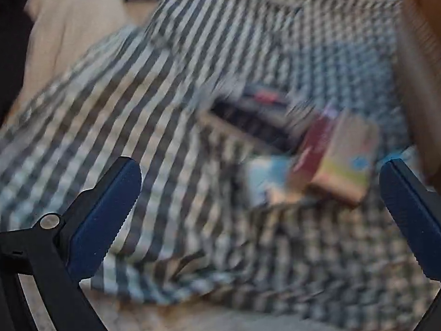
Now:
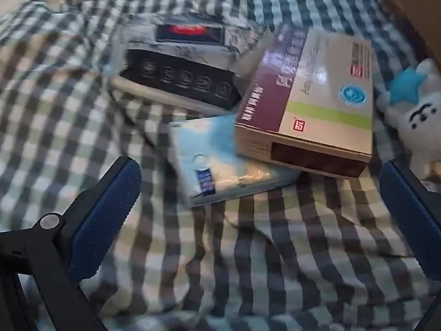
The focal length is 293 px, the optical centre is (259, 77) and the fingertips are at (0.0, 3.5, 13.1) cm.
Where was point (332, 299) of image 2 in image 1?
[324, 279]
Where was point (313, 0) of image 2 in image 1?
[347, 77]
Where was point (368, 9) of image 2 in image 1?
[386, 93]
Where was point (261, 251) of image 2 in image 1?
[284, 244]
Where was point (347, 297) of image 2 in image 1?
[333, 279]
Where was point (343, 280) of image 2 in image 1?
[333, 269]
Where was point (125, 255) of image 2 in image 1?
[207, 235]
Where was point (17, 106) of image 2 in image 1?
[135, 126]
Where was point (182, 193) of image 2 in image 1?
[246, 203]
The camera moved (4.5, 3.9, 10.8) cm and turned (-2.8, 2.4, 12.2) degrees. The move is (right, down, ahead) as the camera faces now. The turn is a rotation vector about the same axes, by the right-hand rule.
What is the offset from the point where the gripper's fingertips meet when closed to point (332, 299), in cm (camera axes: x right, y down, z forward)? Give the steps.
Match in image 1: (324, 279)
Lens distortion: too large to triangulate
Estimated depth: about 12.2 cm
Right of the camera: about 4.0 cm
Down from the camera: about 12.0 cm
Offset = (right, down, depth) - fingertips = (4.0, 12.0, 12.2) - (0.0, 3.5, 13.1) = (4.0, 8.5, -0.9) cm
Between the fingers? no
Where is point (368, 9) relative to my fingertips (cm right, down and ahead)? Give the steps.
Match in image 1: (386, 93)
Lens distortion: too large to triangulate
Estimated depth: about 29.1 cm
Right of the camera: about 11.7 cm
Down from the camera: about -7.3 cm
Offset = (right, down, depth) - fingertips = (11.7, -7.3, 29.1) - (0.0, 3.5, 13.1) = (11.7, -10.8, 16.0) cm
Between the fingers? no
